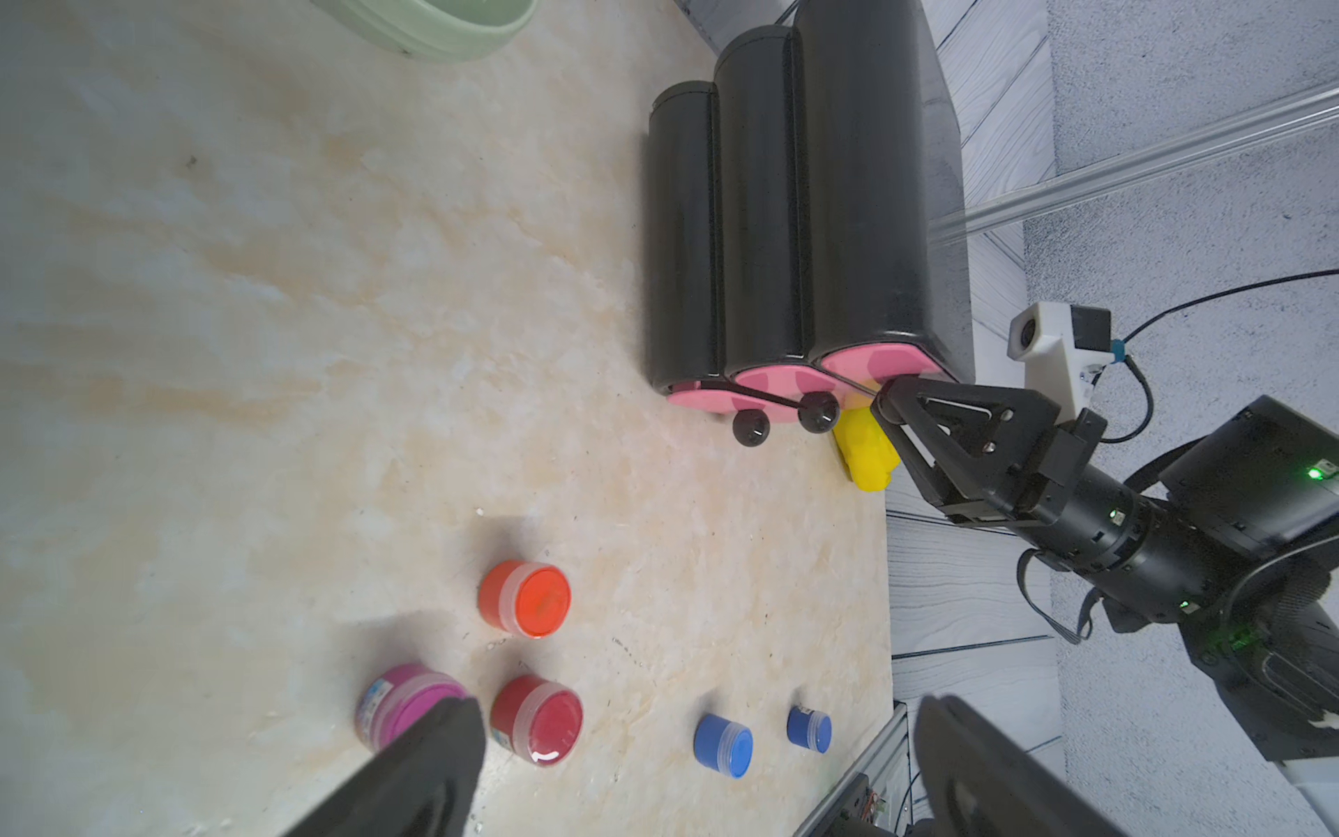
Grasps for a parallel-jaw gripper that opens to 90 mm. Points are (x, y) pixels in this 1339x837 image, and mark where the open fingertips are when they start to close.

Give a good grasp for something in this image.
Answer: [[703, 783], [723, 702]]

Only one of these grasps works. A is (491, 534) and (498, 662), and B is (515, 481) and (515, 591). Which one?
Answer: A

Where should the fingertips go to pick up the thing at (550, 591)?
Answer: [[495, 654], [532, 538]]

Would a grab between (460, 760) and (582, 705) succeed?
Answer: Yes

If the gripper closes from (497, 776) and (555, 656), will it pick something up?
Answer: Yes

